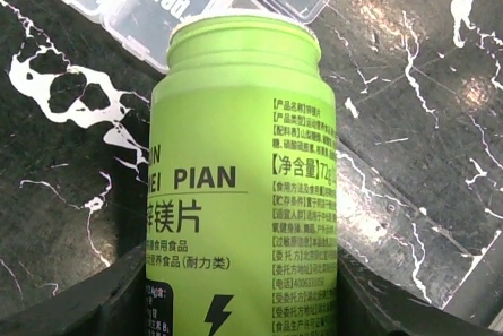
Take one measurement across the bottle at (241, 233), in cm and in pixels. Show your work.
True span: about 4.5 cm
Endpoints: (147, 233), (336, 233)
Span in pixels = 336 - 147 = 189 px
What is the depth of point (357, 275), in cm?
10.6
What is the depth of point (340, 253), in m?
0.124
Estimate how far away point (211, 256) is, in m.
0.093
